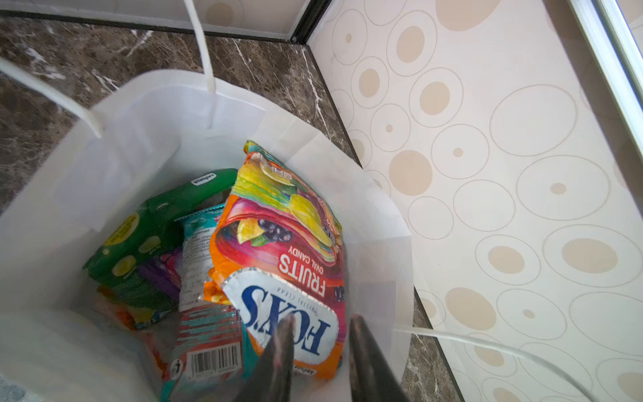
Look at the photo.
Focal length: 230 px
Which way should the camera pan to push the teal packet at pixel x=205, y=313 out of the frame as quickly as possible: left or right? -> right
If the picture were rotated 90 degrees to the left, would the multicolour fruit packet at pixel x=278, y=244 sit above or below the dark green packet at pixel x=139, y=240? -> above
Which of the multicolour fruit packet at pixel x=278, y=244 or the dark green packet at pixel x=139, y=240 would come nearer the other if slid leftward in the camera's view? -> the multicolour fruit packet
